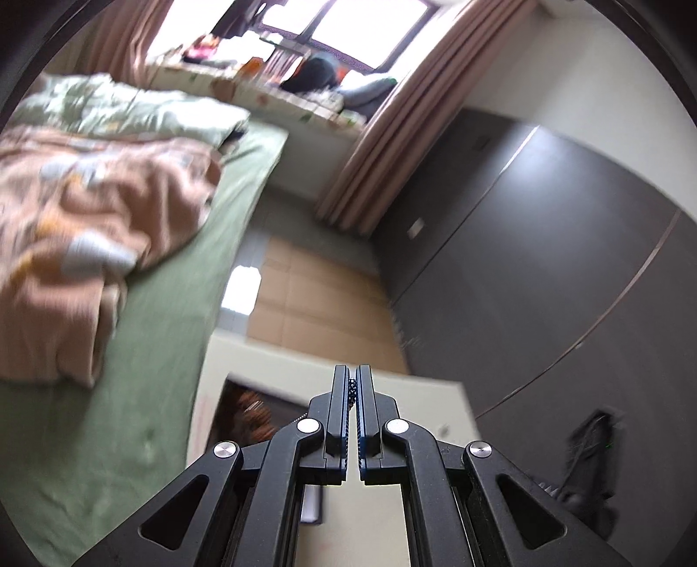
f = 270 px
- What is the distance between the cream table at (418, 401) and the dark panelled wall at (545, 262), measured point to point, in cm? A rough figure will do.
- 65 centimetres
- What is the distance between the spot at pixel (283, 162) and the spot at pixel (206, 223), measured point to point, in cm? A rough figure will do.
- 125 centimetres
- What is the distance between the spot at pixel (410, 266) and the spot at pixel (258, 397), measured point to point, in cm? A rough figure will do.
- 121 centimetres
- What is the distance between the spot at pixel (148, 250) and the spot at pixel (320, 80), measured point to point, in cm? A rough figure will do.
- 181 centimetres
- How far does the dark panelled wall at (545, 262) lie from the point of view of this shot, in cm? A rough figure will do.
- 68 centimetres
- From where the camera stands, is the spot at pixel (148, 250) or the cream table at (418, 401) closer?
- the spot at pixel (148, 250)
